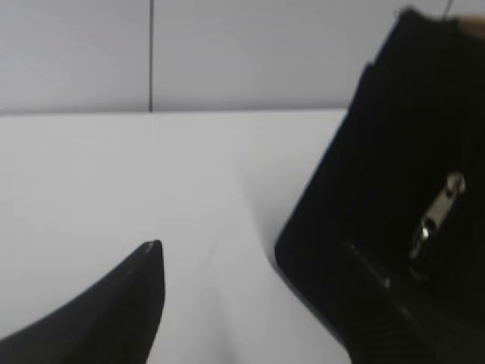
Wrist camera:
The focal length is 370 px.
lateral delta fingertips to the bag @ (x=380, y=248)
Give it in m. Tell me briefly. Answer: 0.070m to the right, more or less.
What depth would a depth sensor at the camera report for the bag @ (x=380, y=248)? Give it in m. Tell me briefly. Answer: Roughly 0.197m from the viewpoint.
